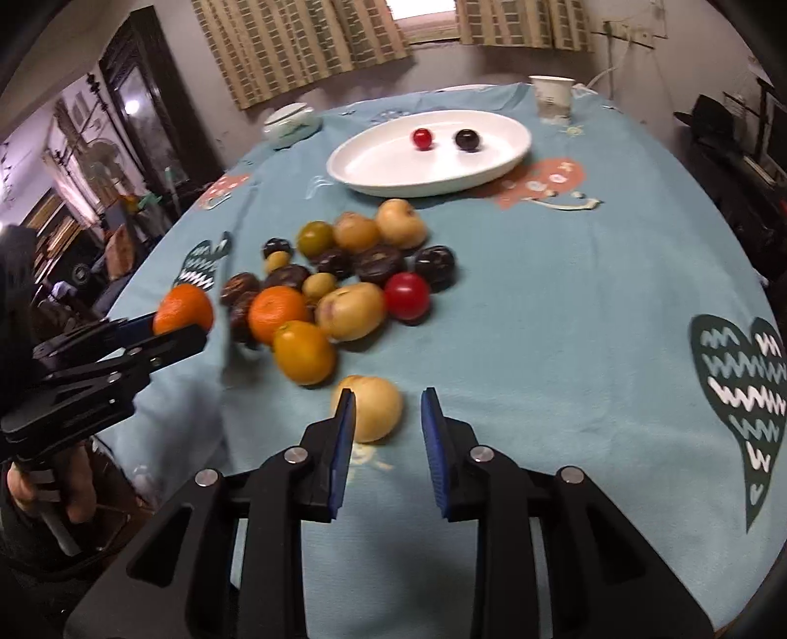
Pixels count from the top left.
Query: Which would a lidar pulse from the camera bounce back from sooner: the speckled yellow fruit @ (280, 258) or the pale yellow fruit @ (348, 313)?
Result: The pale yellow fruit
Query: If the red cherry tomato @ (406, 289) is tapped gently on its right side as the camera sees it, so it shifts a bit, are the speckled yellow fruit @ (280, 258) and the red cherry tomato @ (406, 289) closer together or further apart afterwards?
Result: Closer together
